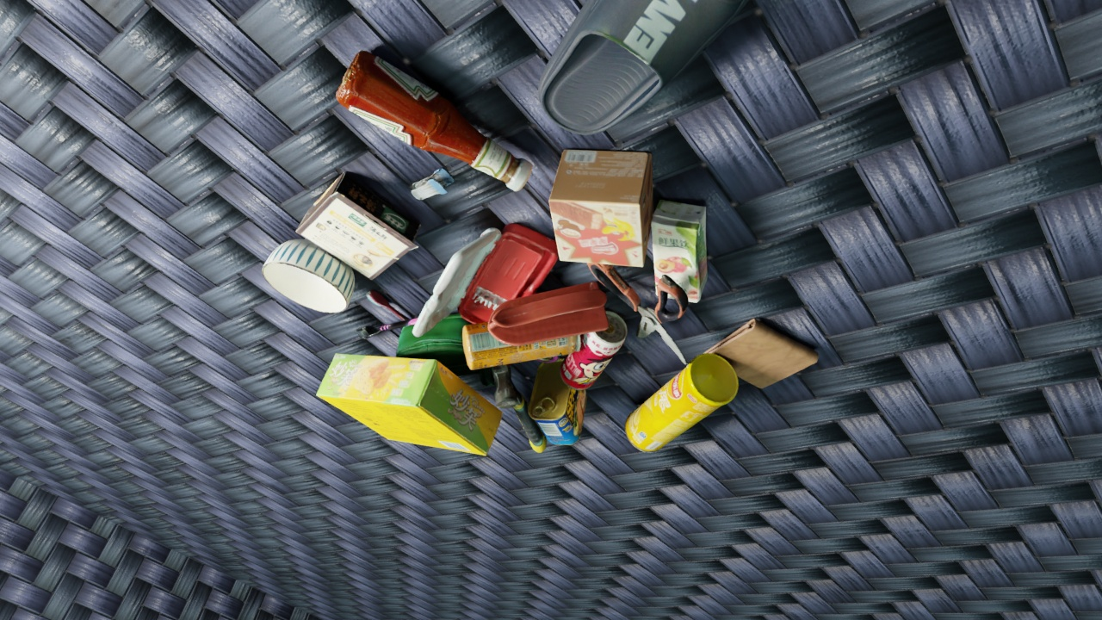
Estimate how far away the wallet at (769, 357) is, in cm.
102.2
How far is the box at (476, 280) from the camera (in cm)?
98.4
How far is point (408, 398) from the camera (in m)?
1.056
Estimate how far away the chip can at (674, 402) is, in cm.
109.8
